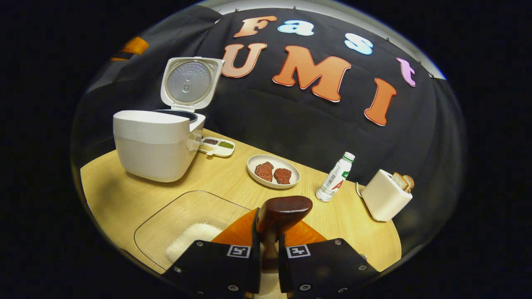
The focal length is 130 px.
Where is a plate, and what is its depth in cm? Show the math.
Pixel: (259, 159)
Edge pixels: (247, 164), (299, 179)
Size in pixels = √((299 − 247)² + (179 − 164)²) = 54 px
True size ≈ 20.7 cm
Distance from the camera = focal length × true size / size in pixels = 130 × 20.7 / 54 = 49.8 cm
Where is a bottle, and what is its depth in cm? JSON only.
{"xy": [337, 177], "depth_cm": 36.0}
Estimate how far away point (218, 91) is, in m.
0.745
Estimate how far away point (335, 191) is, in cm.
38.1
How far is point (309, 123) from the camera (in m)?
0.644
